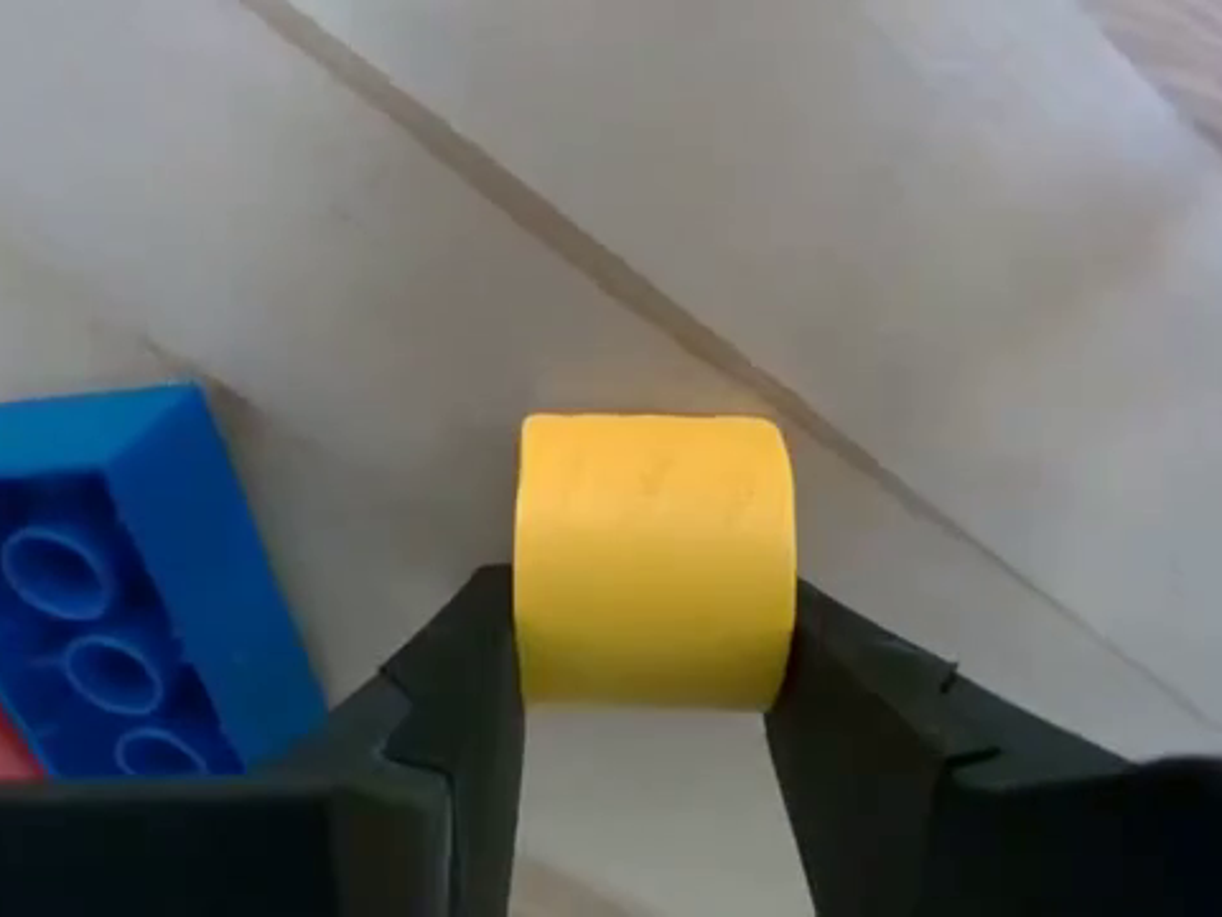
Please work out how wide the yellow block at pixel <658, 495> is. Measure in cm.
2.9 centimeters.
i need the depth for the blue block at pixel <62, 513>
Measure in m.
0.088 meters.
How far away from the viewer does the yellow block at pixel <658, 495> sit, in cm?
8.7 centimeters.
